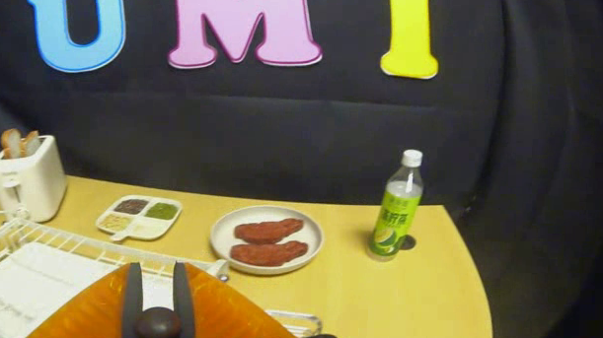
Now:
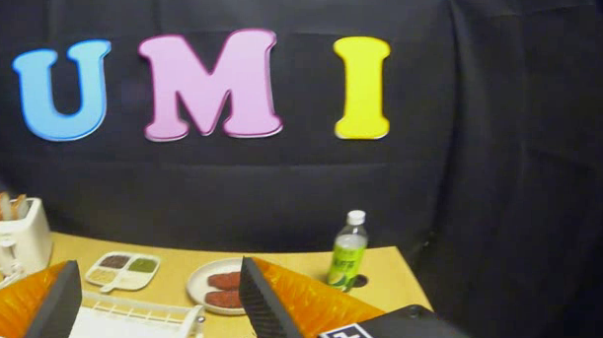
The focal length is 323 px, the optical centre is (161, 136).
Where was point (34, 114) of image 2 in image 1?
[49, 46]
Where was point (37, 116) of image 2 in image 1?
[53, 48]
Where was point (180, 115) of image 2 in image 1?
[207, 40]
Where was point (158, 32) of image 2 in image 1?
out of view
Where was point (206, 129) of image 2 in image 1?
[237, 55]
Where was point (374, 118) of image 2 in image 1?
[422, 56]
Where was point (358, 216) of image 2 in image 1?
[415, 156]
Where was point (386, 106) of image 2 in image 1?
[434, 45]
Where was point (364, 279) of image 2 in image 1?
[412, 241]
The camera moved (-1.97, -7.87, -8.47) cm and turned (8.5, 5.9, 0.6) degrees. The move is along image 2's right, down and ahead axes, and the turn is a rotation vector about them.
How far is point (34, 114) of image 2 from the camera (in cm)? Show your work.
Same point in image 1: (49, 46)
Lens distortion: too large to triangulate
Depth by eye ≈ 92.7 cm
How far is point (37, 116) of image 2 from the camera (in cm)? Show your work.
Same point in image 1: (53, 48)
Lens distortion: too large to triangulate
Depth by eye ≈ 92.5 cm
